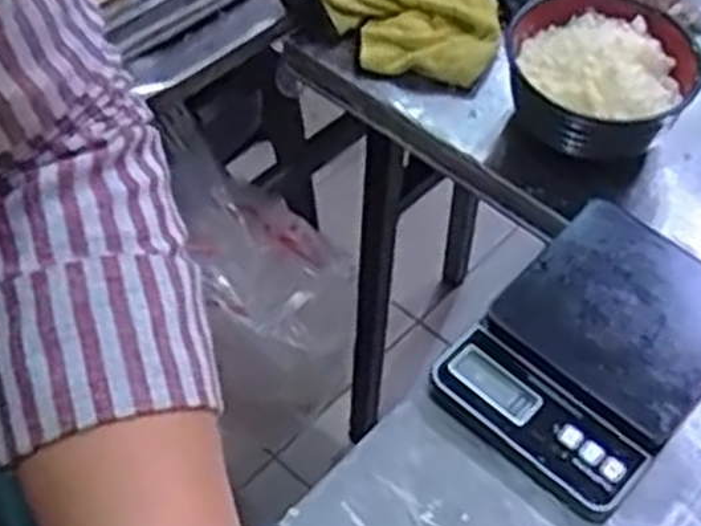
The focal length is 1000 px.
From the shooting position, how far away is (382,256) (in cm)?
106.6

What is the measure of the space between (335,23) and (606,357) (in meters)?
0.376

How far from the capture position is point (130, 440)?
0.313m

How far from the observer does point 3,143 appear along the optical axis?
0.328m

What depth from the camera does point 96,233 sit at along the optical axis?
34.1 cm

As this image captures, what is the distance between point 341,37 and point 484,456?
382mm

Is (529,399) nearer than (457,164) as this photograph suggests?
Yes

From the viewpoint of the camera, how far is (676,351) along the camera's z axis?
584 millimetres

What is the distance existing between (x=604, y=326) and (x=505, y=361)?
0.210ft

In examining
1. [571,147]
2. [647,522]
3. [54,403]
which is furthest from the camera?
[571,147]

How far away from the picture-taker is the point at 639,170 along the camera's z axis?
0.734m

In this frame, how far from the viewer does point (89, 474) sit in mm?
309

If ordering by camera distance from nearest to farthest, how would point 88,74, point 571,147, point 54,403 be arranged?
1. point 54,403
2. point 88,74
3. point 571,147

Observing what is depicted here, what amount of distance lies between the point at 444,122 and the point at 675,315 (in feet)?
0.837

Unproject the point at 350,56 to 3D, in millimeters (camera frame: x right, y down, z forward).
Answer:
(1, -164, 796)

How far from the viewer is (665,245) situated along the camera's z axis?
2.074 ft

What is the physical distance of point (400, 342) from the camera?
4.962 feet

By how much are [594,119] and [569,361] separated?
19.0cm

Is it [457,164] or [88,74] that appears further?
[457,164]

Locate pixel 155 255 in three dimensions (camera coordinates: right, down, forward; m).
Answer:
(-0.065, -0.003, 0.348)

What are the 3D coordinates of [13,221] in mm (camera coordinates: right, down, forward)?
(-109, -14, 340)

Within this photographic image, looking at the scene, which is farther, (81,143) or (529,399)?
(529,399)

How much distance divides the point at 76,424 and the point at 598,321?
0.363 metres
